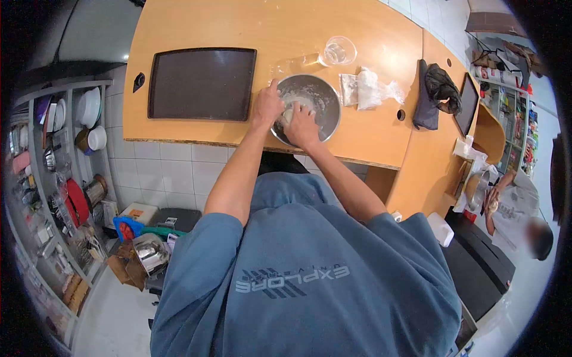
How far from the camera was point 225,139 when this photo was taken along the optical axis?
1.874 feet

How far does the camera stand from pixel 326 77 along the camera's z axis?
0.536 metres

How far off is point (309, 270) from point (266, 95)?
0.405 m

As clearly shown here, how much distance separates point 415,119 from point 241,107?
697mm

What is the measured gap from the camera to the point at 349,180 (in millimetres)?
389

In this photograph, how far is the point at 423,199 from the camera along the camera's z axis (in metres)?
0.791

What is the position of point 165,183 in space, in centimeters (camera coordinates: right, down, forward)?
(-107.6, 2.9, 137.3)

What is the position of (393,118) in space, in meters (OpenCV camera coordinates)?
(0.427, -0.242, 0.609)

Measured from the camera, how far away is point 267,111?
435 mm

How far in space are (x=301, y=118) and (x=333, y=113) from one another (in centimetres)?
12.4

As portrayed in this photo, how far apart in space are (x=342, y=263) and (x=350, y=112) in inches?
22.21

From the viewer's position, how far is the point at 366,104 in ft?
1.781

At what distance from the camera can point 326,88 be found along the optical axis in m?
0.486

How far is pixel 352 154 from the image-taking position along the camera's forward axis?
681mm

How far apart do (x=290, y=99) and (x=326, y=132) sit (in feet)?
0.514

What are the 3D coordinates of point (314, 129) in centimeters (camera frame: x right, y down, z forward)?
(7.6, -13.4, 47.7)

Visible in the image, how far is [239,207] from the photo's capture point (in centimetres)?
30.2
